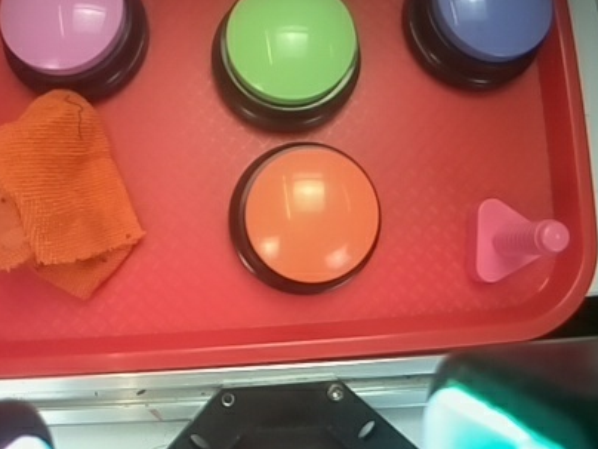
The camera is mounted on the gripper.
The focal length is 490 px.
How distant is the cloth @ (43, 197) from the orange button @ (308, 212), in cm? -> about 13.3 centimeters
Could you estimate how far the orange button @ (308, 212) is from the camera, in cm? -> about 25.9 centimeters
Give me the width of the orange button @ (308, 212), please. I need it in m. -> about 0.080 meters
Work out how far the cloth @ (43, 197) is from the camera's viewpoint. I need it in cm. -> about 23.1 centimeters
